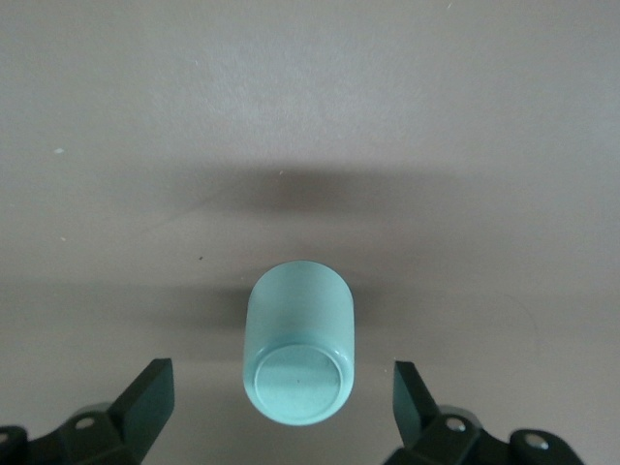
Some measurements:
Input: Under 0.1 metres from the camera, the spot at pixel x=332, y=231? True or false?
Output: false
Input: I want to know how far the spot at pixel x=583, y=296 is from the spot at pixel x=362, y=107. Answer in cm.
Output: roughly 21.3 centimetres
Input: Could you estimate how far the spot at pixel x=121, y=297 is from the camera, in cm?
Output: About 26.6 centimetres.
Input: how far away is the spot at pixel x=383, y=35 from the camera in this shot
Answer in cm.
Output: Roughly 22.7 centimetres.
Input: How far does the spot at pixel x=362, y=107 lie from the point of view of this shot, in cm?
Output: The camera is 23.7 centimetres from the spot at pixel x=362, y=107.
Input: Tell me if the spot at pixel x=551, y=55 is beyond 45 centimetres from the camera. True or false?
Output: false
